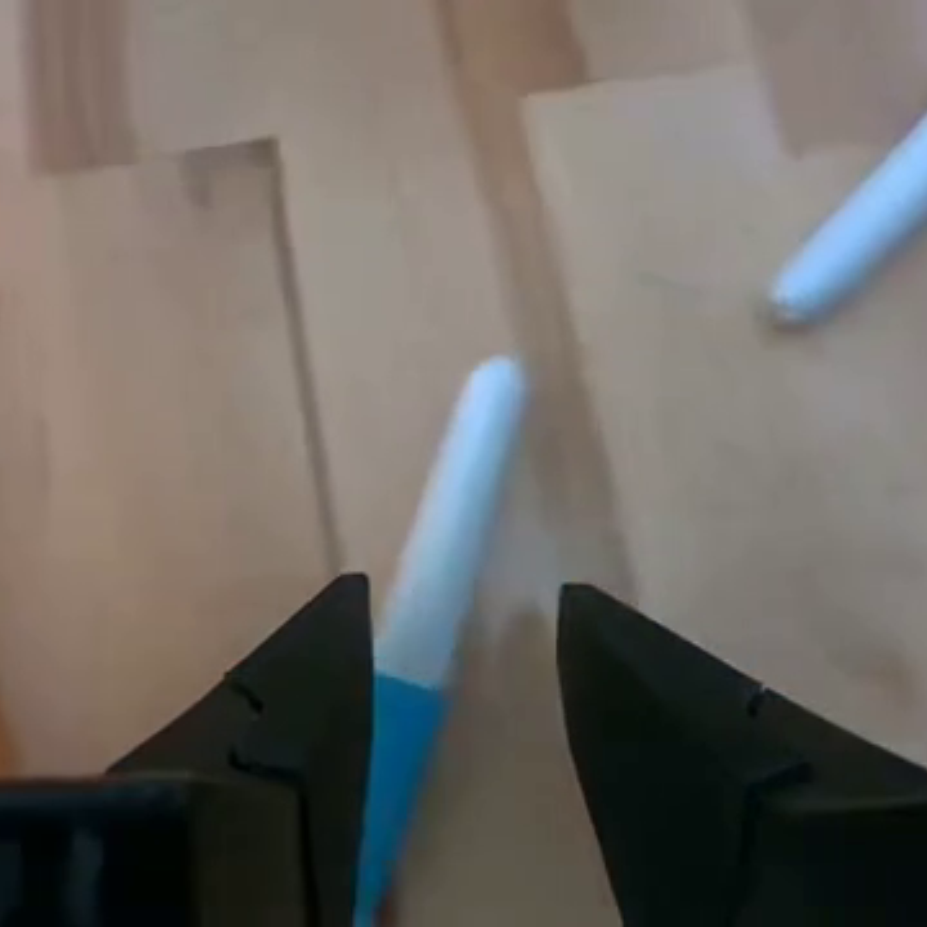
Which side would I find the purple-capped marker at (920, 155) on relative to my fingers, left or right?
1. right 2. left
1. right
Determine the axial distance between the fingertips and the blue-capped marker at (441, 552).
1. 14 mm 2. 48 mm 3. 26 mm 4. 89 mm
1. 14 mm
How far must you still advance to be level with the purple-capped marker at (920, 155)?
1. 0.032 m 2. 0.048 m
2. 0.048 m
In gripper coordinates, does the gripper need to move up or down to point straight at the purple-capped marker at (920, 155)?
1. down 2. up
2. up
